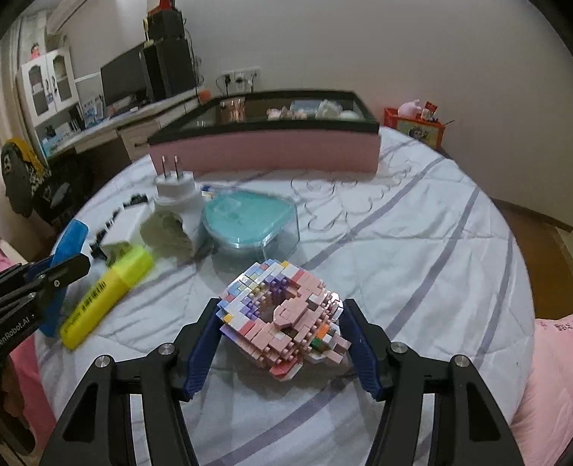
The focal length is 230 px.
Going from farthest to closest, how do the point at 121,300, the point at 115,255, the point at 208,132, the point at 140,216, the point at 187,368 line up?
the point at 208,132 > the point at 140,216 > the point at 115,255 > the point at 121,300 > the point at 187,368

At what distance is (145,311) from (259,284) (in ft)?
0.28

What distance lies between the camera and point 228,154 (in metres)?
0.24

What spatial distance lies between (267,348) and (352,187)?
0.17m

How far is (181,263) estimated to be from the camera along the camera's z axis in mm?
154

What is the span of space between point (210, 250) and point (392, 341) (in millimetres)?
133

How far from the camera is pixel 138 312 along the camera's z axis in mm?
123

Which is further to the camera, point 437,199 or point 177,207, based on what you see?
point 437,199

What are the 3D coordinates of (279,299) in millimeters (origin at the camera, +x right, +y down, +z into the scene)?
(-3, 32, 110)

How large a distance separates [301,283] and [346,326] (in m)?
0.03

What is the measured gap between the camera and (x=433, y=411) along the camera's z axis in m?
0.07

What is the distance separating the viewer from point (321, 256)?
0.15 metres

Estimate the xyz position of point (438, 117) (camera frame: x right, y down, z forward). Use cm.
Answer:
(92.5, -71.3, 106.2)

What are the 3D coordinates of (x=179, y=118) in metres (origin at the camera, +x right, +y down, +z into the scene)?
(-0.162, -0.179, 0.300)

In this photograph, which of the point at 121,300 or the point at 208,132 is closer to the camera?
the point at 121,300

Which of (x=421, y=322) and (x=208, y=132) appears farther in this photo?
(x=208, y=132)

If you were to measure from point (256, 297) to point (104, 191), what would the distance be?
315mm

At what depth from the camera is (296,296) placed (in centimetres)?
10.3

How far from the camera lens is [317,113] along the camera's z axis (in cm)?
26.6

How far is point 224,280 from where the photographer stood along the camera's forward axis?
0.468 feet

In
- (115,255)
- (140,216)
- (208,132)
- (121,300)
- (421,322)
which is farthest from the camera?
(208,132)

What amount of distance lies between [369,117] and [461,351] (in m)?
0.25

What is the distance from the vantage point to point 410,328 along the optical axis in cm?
10.7
